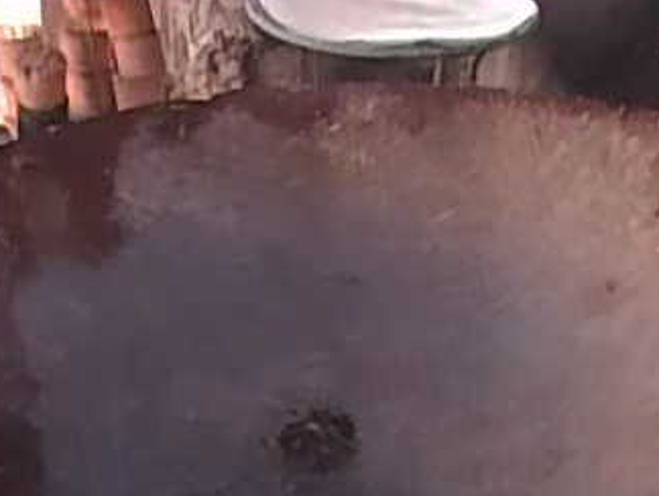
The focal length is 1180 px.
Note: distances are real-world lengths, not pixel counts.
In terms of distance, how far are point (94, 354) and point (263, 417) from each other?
7.54 inches

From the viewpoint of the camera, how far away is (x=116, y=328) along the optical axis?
0.979 meters

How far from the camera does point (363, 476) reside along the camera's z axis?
1.145 m

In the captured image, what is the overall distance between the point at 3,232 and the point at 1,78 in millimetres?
1518

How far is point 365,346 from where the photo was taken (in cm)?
105.1

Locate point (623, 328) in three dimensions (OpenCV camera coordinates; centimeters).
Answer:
(23.5, 6.4, 96.2)

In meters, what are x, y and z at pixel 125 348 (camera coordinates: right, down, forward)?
(-0.172, 0.084, 0.990)

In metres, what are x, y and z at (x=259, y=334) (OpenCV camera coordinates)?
(-0.061, 0.074, 1.022)

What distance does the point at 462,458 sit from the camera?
1.120 m

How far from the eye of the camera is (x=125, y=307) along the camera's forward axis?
972mm

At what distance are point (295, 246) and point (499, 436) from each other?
273 mm

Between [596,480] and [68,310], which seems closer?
[68,310]

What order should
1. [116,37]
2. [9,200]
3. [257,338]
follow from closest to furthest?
[9,200]
[257,338]
[116,37]

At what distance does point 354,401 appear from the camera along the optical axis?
1.093m

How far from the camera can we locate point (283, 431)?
3.666ft

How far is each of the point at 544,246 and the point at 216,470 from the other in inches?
15.10

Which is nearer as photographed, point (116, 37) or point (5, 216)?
point (5, 216)

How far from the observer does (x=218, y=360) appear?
3.387 feet

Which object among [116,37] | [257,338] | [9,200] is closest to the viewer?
[9,200]

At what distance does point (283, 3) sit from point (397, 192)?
0.650 meters

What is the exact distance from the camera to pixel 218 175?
37.31 inches

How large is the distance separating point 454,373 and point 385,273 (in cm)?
12.0

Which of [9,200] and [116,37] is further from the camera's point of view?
[116,37]
